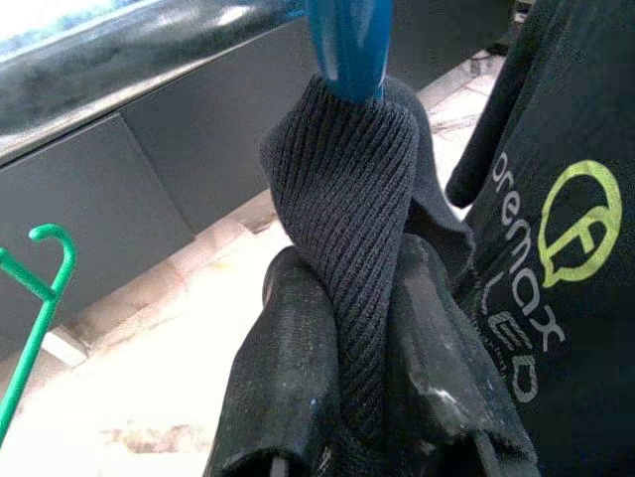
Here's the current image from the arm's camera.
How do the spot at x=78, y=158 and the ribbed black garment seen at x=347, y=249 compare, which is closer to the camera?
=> The ribbed black garment seen at x=347, y=249.
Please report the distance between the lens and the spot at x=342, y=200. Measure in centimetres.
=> Around 7.1 cm.
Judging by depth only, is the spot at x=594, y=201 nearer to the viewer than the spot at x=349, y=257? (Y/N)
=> N.
